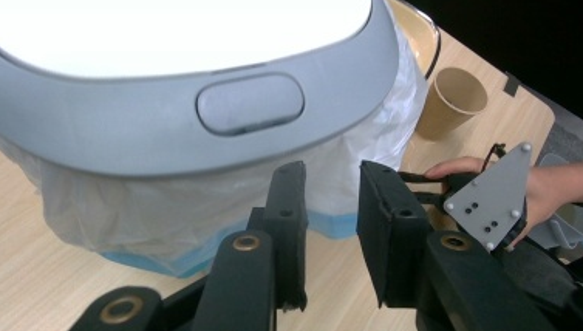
Question: Is the point at (x=119, y=180) located more distant from the camera compared to the point at (x=195, y=252)? Return a boolean.
Answer: False

Question: Is the point at (x=229, y=132) located more distant from the camera compared to the point at (x=521, y=307)? Return a boolean.
Answer: True

Question: Is the point at (x=297, y=166) located more distant from the camera compared to the point at (x=427, y=144)? Return a boolean.
Answer: False

Question: Report the depth value at the point at (x=283, y=118). Round it.
Answer: About 5 inches.

Question: how far the point at (x=229, y=132) from the point at (x=297, y=166)
Round it.
Answer: My estimate is 1 inch.

